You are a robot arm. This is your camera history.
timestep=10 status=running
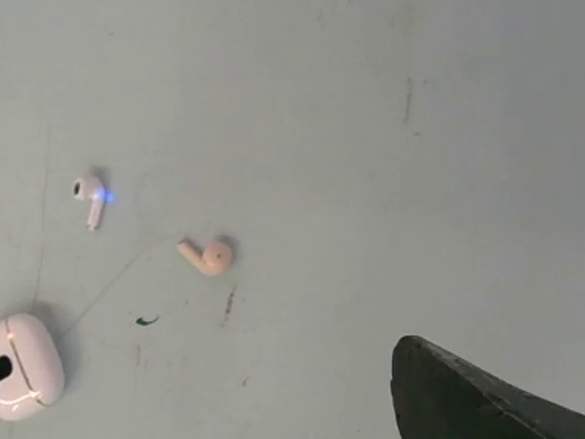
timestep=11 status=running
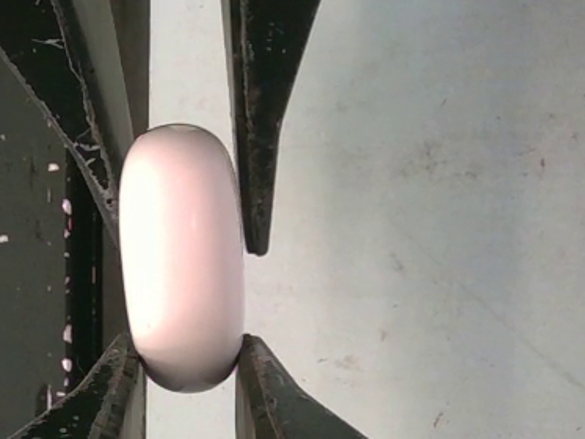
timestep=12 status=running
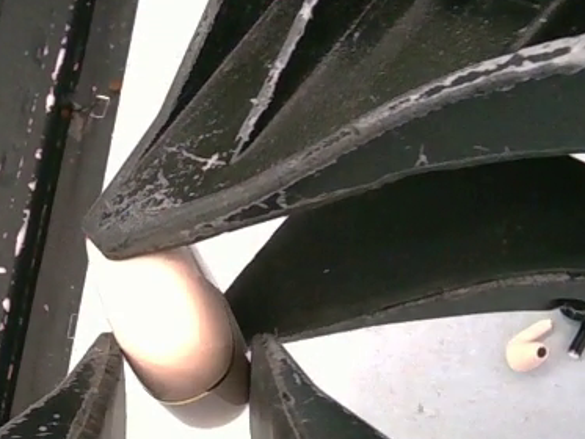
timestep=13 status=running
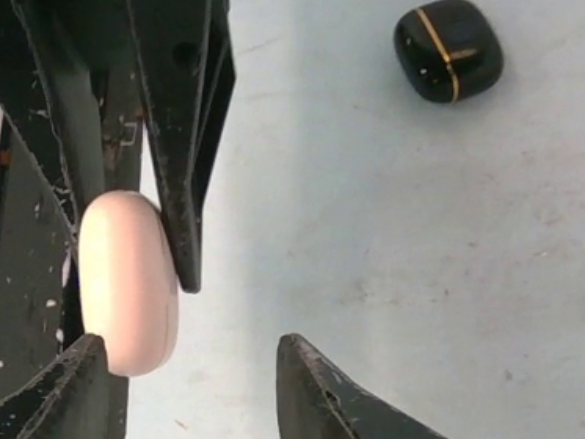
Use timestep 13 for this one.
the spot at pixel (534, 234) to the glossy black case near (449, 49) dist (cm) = 9.5
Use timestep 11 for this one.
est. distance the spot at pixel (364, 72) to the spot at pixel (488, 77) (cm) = 4.2
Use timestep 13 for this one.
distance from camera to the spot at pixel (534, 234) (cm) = 32.2
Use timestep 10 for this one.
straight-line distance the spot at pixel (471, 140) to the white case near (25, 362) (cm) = 25.4
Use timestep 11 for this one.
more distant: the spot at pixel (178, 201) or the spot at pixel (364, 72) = spot at pixel (364, 72)
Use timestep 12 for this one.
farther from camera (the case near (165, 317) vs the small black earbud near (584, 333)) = small black earbud
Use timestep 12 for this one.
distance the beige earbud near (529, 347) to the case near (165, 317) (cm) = 24.4
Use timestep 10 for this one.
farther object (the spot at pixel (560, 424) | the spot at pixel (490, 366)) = spot at pixel (490, 366)
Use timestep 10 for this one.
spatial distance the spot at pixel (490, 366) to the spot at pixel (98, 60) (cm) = 27.7
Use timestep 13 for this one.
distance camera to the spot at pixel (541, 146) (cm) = 34.0
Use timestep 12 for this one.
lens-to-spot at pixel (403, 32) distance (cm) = 11.5
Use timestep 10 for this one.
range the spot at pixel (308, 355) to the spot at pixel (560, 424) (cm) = 24.5
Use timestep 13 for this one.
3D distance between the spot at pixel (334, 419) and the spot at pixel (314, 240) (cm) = 23.3
